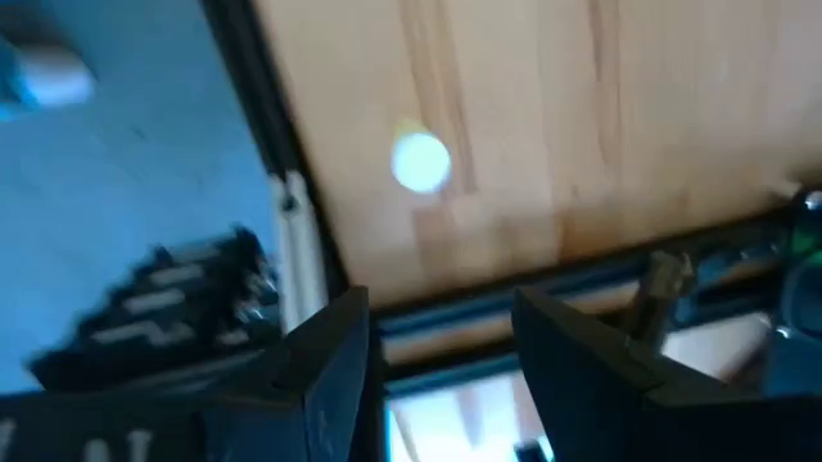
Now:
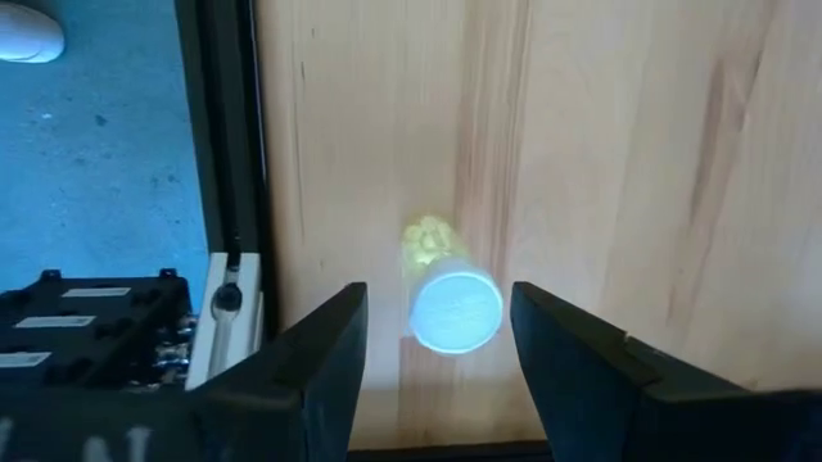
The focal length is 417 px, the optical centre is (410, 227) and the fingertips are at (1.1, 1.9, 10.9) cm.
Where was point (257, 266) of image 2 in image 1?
[300, 180]
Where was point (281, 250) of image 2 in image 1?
[314, 169]
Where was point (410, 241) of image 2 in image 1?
[398, 136]
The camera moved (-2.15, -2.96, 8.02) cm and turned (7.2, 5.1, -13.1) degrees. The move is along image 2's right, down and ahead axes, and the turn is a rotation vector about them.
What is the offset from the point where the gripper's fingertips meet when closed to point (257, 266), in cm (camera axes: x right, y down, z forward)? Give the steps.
Same point in image 1: (300, 180)
Lens distortion: small
With the camera's turn undone = (300, 180) rotated by (-7.2, -5.1, 13.1) degrees = (269, 203)
Parallax in y = 203 − 266 = -63 px
Pixels from centre = 203 − 227 = -24 px
Depth = (focal length × move down − pixels from centre × move ahead) / parallax = (417 × (-2.96) − (-24) × 8.02) / (-63) = (-1234.32 − (-192.48)) / (-63) = -1041.84 / (-63) = 16.5 cm
Right of the camera = (x − centre x) × depth / focal length = (257 − 410) × 16.5 / 417 = -6.1 cm
Down from the camera = (y − centre y) × depth / focal length = (266 − 227) × 16.5 / 417 = 1.5 cm
From the fingertips = (right, down, depth) − fingertips = (-6.1, 1.5, 16.5) − (1.1, 1.9, 10.9) = (-7.2, -0.4, 5.6) cm
Would closing now pinch that exact spot? no
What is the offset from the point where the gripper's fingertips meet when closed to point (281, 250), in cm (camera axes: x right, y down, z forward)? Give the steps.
Same point in image 1: (314, 169)
Lens distortion: small
With the camera's turn undone = (314, 169) rotated by (-7.2, -5.1, 13.1) degrees = (286, 196)
Parallax in y = 196 − 250 = -54 px
Pixels from centre = 196 − 227 = -31 px
Depth = (focal length × move down − pixels from centre × move ahead) / parallax = (417 × (-2.96) − (-31) × 8.02) / (-54) = (-1234.32 − (-248.62)) / (-54) = -985.7 / (-54) = 18.3 cm
Right of the camera = (x − centre x) × depth / focal length = (281 − 410) × 18.3 / 417 = -5.7 cm
Down from the camera = (y − centre y) × depth / focal length = (250 − 227) × 18.3 / 417 = 1.0 cm
From the fingertips = (right, down, depth) − fingertips = (-5.7, 1.0, 18.3) − (1.1, 1.9, 10.9) = (-6.8, -0.9, 7.4) cm
Would closing now pinch that exact spot? no
